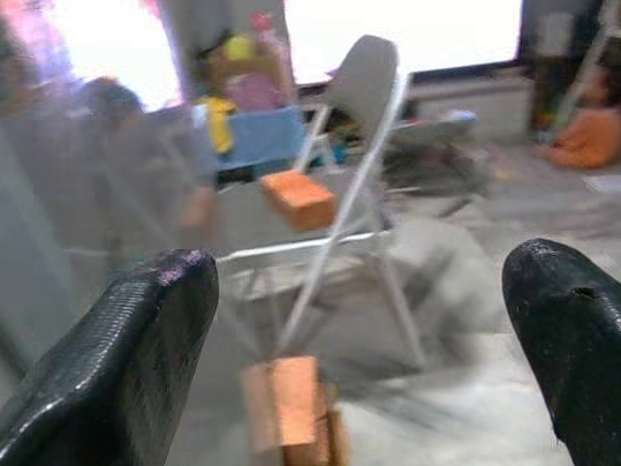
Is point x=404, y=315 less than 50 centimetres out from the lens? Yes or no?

No

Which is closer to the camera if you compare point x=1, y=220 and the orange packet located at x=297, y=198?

point x=1, y=220

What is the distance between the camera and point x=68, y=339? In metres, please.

0.065

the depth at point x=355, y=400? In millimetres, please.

1026

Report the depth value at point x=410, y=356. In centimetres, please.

111.7

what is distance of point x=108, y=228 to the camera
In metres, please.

0.282

